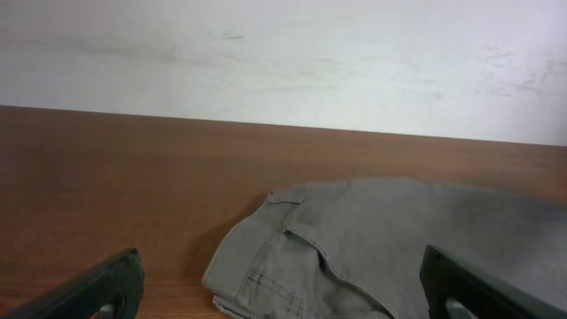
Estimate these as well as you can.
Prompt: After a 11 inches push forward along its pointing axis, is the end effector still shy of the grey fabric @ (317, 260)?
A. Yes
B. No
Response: B.

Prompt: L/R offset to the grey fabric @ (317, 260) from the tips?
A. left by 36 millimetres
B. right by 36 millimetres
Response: B.

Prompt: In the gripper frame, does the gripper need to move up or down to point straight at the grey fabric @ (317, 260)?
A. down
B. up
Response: A.

